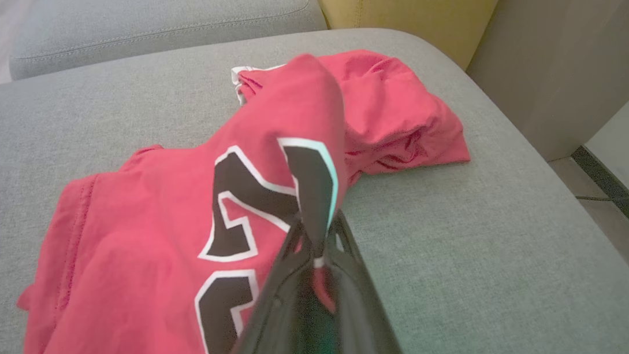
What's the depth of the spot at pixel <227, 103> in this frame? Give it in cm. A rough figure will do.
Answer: It's about 28 centimeters away.
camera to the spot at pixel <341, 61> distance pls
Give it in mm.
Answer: About 274 millimeters from the camera.
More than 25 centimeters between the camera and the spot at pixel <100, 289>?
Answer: Nope.
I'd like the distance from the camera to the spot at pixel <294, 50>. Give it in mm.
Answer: The camera is 355 millimeters from the spot at pixel <294, 50>.
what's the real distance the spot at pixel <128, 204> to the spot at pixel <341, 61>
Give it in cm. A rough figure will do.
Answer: That's roughly 21 centimeters.
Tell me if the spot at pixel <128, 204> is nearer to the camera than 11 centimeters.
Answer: Nope.
